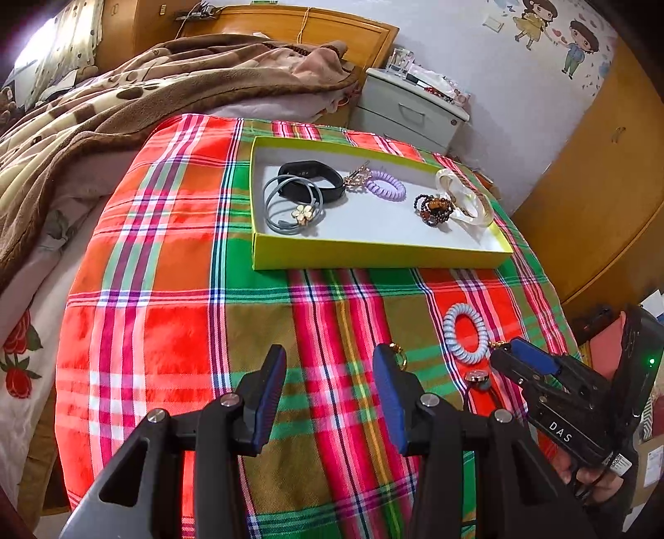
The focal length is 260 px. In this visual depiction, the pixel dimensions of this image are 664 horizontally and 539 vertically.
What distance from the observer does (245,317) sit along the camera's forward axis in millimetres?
148

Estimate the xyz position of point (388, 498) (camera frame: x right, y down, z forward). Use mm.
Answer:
(35, 126, 108)

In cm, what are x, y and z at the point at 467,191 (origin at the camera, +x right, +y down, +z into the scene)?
(16.4, -11.1, 25.6)

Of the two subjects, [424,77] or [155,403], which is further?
[424,77]

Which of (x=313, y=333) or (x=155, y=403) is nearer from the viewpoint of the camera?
(x=155, y=403)

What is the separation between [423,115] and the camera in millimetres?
714

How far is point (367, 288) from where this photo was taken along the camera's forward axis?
0.188 m

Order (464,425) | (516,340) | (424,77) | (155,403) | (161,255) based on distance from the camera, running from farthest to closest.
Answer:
(424,77)
(516,340)
(161,255)
(155,403)
(464,425)

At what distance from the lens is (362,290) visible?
18.4cm

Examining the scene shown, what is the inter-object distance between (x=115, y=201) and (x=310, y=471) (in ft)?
0.872

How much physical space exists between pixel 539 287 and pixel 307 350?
349mm

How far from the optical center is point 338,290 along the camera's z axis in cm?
17.9

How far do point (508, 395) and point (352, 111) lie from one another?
97.7 cm

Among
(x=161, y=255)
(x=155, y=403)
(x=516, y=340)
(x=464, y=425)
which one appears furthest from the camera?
(x=516, y=340)

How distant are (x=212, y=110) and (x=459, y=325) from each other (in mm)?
518

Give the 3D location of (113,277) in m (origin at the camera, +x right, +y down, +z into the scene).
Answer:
(-0.150, -0.005, 0.131)

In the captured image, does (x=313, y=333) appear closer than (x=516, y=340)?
Yes

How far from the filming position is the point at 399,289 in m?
0.200

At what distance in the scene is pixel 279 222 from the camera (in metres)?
0.192

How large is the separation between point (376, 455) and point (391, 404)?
0.071 meters

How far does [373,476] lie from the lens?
0.380 ft

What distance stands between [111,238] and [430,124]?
96.0 cm

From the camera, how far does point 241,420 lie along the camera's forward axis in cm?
7.0
